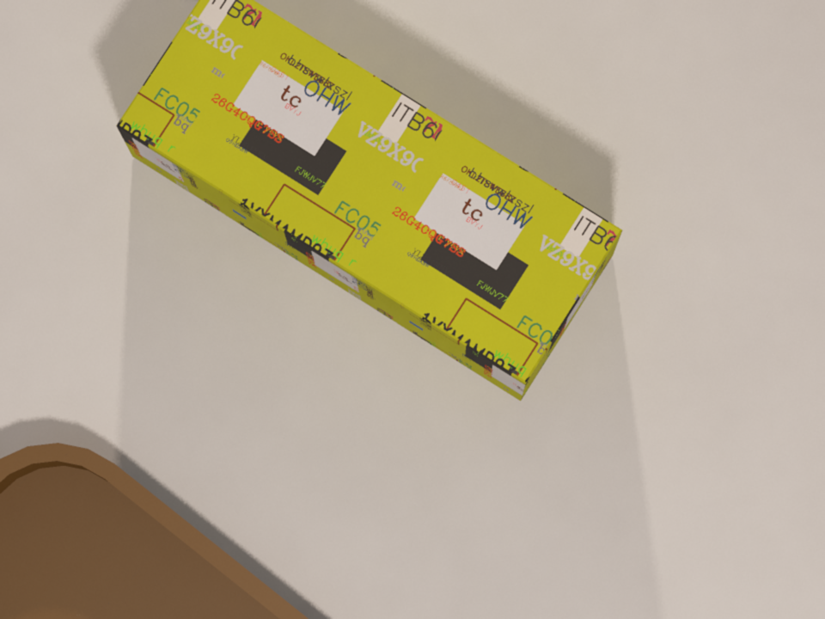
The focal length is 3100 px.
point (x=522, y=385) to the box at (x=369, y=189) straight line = 0.10 meters
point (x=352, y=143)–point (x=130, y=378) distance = 0.15 meters
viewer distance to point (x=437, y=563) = 1.30 meters
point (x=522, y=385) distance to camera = 1.26 meters
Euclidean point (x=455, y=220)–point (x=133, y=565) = 0.20 meters
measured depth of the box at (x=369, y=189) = 1.25 meters
